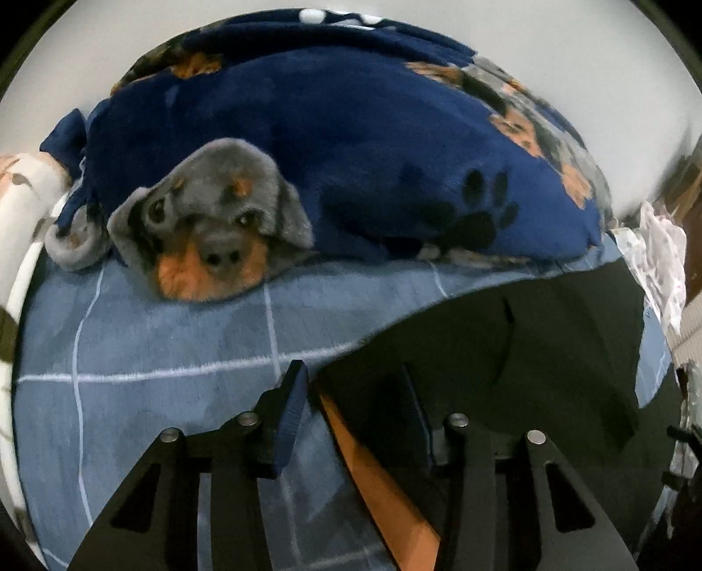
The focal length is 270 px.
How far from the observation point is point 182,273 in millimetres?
121

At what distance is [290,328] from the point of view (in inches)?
5.69

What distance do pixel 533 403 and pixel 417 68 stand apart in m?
0.24

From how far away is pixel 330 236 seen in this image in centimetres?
13.7

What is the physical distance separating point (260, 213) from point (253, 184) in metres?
0.01

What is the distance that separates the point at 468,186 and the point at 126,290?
0.708ft

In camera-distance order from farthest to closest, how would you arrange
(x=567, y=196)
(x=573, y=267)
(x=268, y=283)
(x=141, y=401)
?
1. (x=573, y=267)
2. (x=567, y=196)
3. (x=268, y=283)
4. (x=141, y=401)

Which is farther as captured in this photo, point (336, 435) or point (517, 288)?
point (517, 288)

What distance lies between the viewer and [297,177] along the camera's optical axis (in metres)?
0.11

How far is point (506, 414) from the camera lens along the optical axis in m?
0.13

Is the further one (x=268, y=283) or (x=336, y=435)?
(x=268, y=283)

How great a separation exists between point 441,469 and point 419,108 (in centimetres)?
16.5

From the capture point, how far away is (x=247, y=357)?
0.13m

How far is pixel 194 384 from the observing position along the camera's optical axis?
11.3 centimetres

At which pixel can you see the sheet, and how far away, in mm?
(154,334), 118 mm

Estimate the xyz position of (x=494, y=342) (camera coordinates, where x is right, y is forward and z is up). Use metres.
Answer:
(0.092, 0.156, -0.029)

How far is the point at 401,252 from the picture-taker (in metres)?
0.18

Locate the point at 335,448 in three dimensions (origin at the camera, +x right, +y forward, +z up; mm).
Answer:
(-7, 108, -68)
